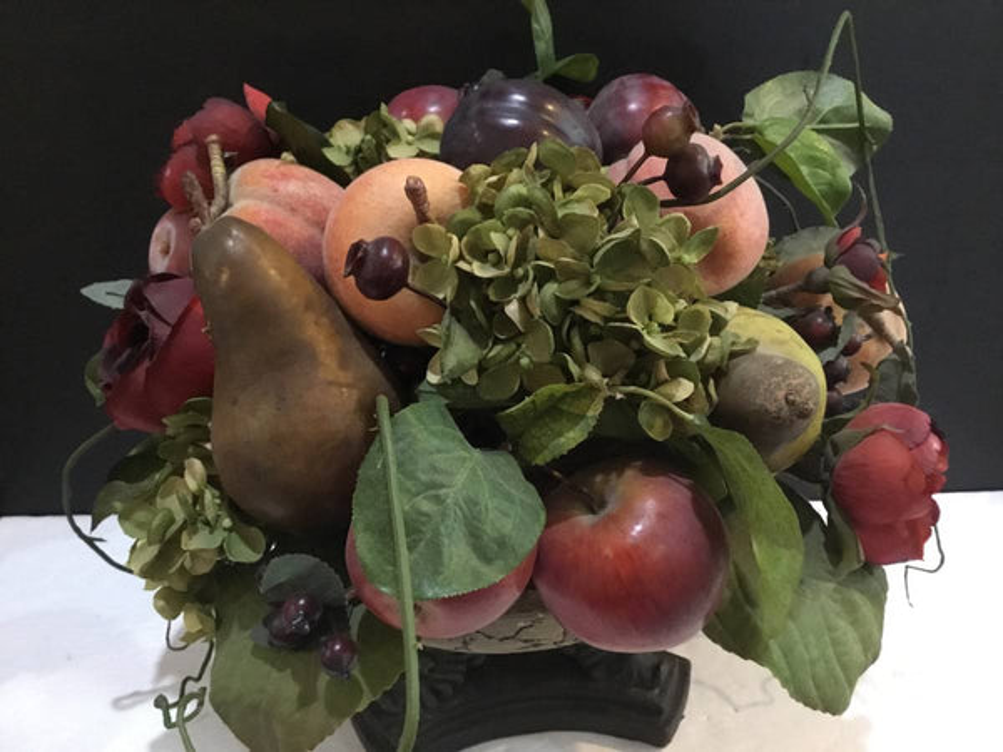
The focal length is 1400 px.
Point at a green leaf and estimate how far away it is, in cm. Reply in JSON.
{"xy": [754, 542], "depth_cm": 50.3}
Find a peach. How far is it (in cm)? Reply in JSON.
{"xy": [388, 219], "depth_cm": 51.5}
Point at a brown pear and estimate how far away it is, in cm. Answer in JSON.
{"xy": [283, 381], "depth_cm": 50.8}
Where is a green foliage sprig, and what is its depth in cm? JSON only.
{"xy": [178, 518], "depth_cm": 52.6}
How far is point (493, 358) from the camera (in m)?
0.496
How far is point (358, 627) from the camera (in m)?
0.519
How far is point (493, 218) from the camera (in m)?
0.504
